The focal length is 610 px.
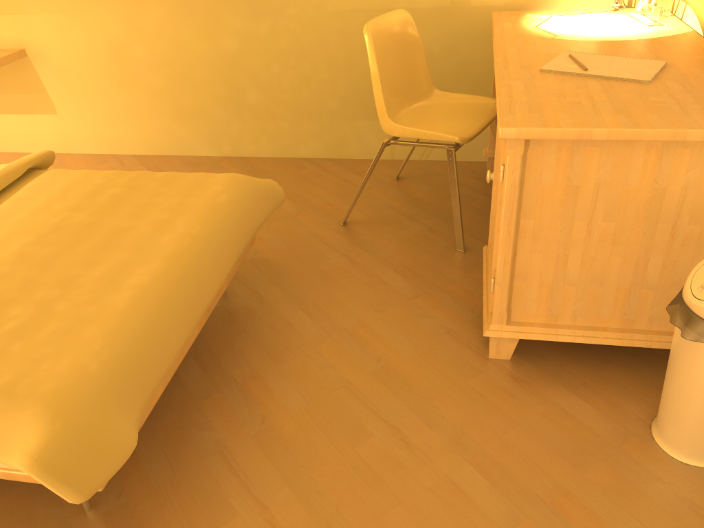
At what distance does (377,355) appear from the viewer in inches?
72.7

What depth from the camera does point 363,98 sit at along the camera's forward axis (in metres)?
2.97

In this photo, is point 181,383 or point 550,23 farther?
point 550,23

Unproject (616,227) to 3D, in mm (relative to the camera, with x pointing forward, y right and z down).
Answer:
(1538, 667, -91)

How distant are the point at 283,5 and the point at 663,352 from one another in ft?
7.06

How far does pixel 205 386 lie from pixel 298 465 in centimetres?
41

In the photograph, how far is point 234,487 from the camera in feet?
4.83

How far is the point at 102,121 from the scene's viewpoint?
3.29 m

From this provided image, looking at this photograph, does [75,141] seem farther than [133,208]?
Yes

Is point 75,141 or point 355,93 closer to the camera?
point 355,93

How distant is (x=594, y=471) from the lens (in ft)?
4.77

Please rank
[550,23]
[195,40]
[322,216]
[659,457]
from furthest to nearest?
[195,40]
[322,216]
[550,23]
[659,457]

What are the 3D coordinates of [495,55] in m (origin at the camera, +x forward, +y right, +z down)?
(1.96, 0.46, -0.67)

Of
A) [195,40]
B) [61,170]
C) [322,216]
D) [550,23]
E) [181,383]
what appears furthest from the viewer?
[195,40]

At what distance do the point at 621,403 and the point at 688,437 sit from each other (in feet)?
0.72

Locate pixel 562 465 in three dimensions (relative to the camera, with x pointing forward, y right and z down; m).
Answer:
(1.47, 0.51, 0.49)

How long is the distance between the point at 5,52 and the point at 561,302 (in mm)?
2965

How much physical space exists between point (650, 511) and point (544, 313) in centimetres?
56

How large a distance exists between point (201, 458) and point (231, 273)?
23.3 inches

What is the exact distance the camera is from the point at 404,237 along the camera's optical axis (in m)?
2.44

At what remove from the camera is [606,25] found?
7.32ft

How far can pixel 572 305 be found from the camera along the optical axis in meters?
1.68

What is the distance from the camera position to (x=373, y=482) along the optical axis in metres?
1.46
